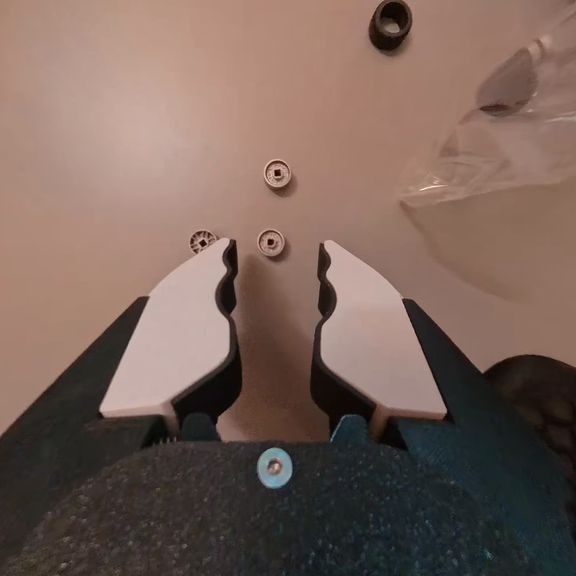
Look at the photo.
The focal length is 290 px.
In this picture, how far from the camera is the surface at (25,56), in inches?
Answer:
About 5.4 in.
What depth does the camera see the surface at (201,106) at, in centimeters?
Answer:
About 14.9 cm.
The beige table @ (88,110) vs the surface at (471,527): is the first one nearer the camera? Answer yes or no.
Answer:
No.
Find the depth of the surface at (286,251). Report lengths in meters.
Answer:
About 0.164 m.
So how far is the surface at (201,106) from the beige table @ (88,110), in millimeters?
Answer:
About 59 mm.
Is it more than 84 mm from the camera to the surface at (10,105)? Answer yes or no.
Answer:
Yes.
